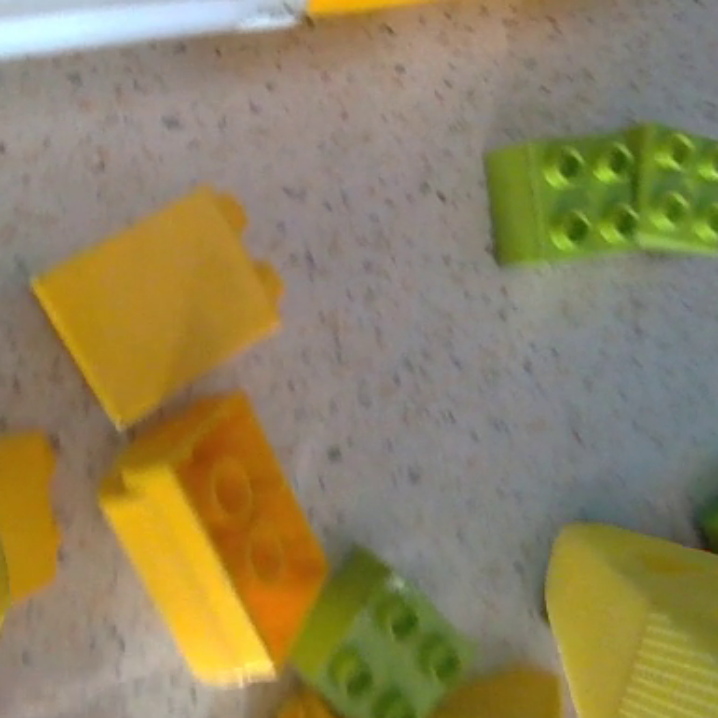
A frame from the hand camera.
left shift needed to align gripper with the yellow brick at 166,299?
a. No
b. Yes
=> b
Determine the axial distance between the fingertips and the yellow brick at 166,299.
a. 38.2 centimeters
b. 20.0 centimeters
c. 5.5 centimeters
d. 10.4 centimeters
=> c
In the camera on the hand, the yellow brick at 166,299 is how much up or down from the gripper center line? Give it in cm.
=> up 0.9 centimeters
